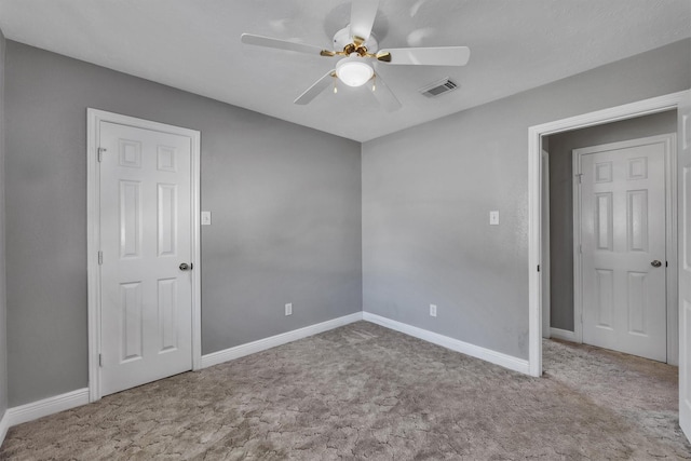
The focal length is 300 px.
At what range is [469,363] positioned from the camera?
2.78 meters

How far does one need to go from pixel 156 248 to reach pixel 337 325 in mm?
2203

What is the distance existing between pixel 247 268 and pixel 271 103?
1589 millimetres

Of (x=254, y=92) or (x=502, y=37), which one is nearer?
(x=502, y=37)

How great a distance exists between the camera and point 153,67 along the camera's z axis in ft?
7.23

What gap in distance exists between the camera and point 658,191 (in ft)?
9.22

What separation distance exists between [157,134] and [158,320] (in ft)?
4.92

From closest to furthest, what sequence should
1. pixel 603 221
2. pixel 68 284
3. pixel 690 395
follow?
1. pixel 690 395
2. pixel 68 284
3. pixel 603 221

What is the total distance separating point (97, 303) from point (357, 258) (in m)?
2.71

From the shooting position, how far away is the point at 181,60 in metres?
2.12

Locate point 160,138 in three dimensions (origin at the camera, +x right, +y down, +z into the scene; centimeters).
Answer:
(-150, -74, 244)

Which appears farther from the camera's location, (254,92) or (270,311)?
(270,311)

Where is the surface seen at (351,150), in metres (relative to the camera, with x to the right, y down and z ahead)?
(0.08, -1.05, 3.96)

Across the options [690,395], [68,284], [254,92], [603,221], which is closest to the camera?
[690,395]

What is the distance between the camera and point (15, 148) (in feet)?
6.24

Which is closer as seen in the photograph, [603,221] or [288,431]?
[288,431]

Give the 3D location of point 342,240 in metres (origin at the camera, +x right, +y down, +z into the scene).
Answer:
(-0.03, 0.12, 3.87)

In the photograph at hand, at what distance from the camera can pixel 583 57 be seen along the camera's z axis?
2.08 m

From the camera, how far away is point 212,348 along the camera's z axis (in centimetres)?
274

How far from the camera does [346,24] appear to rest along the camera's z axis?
5.65 ft

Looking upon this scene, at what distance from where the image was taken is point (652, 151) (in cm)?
284

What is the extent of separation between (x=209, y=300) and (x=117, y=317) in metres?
0.67

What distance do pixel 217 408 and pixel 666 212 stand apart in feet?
13.5
